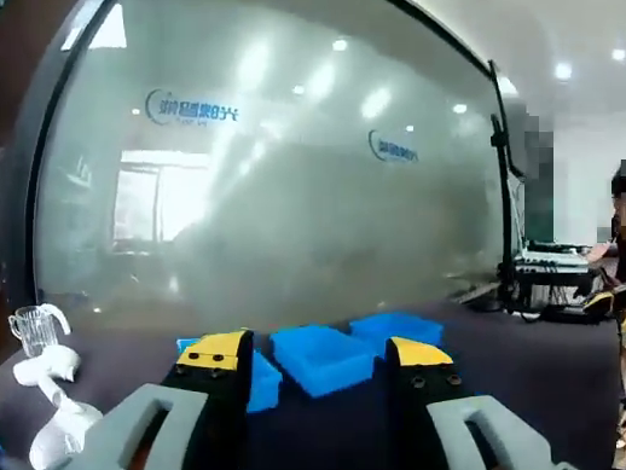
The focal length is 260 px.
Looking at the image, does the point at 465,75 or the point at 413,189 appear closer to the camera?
the point at 413,189

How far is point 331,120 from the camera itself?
0.694m

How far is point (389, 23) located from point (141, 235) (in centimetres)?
127.9

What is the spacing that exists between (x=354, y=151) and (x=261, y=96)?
317 millimetres

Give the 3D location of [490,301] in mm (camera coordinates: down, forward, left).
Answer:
(213, 638, -546)

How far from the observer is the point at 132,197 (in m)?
0.459

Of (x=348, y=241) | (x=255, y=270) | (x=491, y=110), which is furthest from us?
(x=491, y=110)

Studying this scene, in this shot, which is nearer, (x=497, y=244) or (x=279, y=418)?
(x=279, y=418)

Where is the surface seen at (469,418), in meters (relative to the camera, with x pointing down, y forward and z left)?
(0.053, 0.049, -0.044)

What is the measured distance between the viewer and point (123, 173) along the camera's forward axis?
0.446 m

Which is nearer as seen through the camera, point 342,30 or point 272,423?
point 272,423

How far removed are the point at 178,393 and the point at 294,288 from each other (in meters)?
0.585

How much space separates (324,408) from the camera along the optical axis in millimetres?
280

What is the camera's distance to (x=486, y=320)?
0.541m

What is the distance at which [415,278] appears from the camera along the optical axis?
0.857 m

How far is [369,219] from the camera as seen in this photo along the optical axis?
753mm

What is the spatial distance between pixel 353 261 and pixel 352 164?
0.924 feet

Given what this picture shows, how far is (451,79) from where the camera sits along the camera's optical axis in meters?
1.067

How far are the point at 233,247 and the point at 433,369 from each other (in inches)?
21.42

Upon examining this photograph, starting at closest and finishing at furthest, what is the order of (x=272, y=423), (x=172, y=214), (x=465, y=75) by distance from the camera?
(x=272, y=423), (x=172, y=214), (x=465, y=75)

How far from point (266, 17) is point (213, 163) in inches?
20.81

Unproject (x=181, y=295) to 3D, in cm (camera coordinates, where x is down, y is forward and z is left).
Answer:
(13.7, 51.2, 29.5)

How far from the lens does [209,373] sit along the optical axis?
7.4 centimetres
